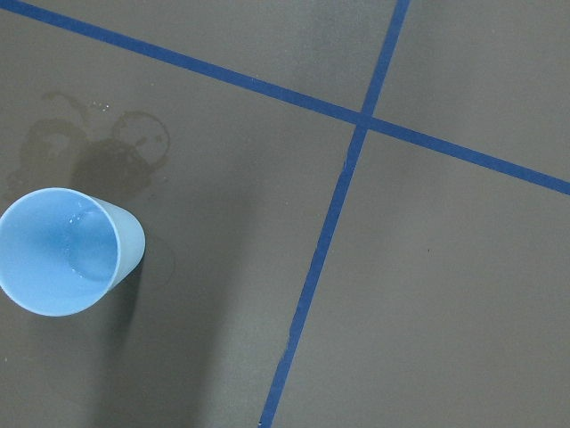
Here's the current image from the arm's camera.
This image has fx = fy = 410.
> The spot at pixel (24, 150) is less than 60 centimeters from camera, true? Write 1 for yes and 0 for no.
1
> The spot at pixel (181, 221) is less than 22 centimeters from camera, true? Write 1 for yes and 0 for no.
0
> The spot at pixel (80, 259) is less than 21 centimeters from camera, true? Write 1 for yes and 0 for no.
0
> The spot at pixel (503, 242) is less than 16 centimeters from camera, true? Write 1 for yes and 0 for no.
0
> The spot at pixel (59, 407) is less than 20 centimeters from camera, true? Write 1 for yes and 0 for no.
0
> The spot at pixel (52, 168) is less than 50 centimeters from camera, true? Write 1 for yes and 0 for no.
1
